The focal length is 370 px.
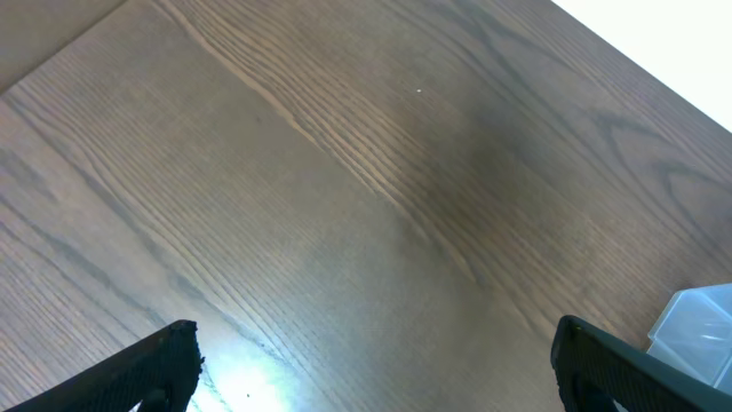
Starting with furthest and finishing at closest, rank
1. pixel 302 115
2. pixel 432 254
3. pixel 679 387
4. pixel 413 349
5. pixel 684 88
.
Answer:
1. pixel 684 88
2. pixel 302 115
3. pixel 432 254
4. pixel 413 349
5. pixel 679 387

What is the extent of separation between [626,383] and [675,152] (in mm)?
491

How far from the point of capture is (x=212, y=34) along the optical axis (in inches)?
16.89

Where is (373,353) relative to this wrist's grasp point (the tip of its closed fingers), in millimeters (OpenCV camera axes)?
(6, 108, 265)

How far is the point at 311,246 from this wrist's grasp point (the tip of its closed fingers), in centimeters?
29.0

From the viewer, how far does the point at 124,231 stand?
0.370 metres

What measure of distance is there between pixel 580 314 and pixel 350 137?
30.6cm

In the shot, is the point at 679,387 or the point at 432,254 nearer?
the point at 679,387

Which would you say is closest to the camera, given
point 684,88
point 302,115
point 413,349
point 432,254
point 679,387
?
point 679,387

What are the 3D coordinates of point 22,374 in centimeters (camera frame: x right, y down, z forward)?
(-31.5, 15.3, 33.6)

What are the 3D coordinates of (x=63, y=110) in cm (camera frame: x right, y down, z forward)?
(-32.8, -10.3, 39.5)

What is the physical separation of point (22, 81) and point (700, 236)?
76.7 cm

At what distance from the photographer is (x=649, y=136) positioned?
17.21 inches

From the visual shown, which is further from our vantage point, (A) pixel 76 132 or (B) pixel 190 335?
(A) pixel 76 132

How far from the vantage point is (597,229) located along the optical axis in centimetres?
40.6

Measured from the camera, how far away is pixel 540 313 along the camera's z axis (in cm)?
38.1

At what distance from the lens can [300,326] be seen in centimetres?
36.1

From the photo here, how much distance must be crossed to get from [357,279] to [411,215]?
3.45 inches

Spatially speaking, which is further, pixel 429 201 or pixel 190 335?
pixel 429 201

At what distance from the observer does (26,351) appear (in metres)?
0.340

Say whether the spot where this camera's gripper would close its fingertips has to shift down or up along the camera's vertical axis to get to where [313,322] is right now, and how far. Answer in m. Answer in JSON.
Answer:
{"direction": "down", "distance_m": 0.079}

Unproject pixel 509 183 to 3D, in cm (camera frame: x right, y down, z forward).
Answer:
(15.7, -2.6, 41.2)

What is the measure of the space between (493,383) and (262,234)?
0.274 m

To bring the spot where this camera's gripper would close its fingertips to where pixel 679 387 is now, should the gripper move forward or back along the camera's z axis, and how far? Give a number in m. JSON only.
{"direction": "back", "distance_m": 0.035}

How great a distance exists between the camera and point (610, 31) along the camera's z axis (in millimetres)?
454

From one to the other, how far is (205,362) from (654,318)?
0.458 meters

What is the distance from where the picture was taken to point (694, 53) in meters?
0.403
